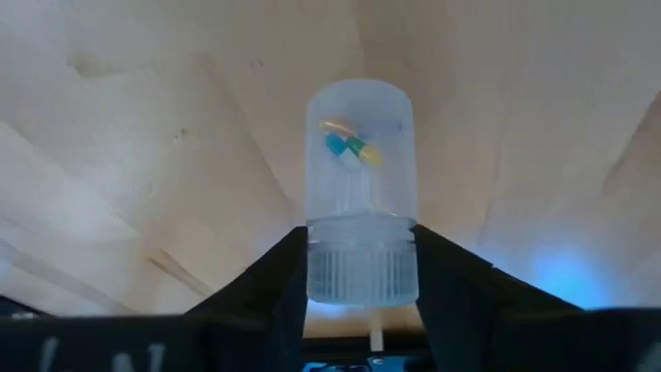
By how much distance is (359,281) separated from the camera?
0.090 m

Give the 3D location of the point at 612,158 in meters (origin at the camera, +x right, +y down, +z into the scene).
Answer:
(0.112, -0.009, 0.128)

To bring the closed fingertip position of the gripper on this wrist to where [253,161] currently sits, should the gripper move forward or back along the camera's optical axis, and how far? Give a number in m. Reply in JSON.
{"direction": "forward", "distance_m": 0.034}

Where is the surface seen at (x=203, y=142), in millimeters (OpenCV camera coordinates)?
(-50, -17, 136)

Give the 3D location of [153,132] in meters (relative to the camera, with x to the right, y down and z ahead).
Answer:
(-0.070, -0.020, 0.133)

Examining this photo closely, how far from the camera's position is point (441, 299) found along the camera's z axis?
8.2cm

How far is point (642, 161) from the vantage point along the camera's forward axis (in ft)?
0.422

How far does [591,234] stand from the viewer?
16.7 centimetres

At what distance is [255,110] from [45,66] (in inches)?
2.84

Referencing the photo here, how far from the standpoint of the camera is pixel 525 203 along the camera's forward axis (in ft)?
0.499

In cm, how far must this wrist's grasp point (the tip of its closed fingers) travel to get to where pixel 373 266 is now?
1.9

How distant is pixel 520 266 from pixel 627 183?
7.8 cm

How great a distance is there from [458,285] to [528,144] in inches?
3.13

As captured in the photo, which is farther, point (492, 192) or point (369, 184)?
point (492, 192)

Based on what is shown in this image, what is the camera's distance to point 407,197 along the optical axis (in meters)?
0.102

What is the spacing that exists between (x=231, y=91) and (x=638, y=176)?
164 mm

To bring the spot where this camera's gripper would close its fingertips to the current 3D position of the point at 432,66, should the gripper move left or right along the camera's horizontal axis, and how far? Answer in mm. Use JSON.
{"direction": "right", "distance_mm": 23}

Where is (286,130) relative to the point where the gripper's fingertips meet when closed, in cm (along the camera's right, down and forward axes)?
(-2.6, -3.8, 1.9)

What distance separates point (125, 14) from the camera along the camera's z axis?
9.8 centimetres

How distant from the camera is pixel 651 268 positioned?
0.624 feet

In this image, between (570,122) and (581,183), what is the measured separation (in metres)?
0.039

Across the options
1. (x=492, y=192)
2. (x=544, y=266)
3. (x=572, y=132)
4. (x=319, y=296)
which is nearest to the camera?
(x=319, y=296)

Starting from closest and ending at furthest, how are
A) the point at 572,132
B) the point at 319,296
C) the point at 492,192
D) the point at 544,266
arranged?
1. the point at 319,296
2. the point at 572,132
3. the point at 492,192
4. the point at 544,266

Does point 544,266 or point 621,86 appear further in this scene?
point 544,266

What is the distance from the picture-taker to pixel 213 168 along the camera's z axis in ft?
0.486

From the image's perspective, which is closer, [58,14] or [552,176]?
[58,14]

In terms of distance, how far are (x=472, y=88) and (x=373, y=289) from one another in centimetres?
7.2
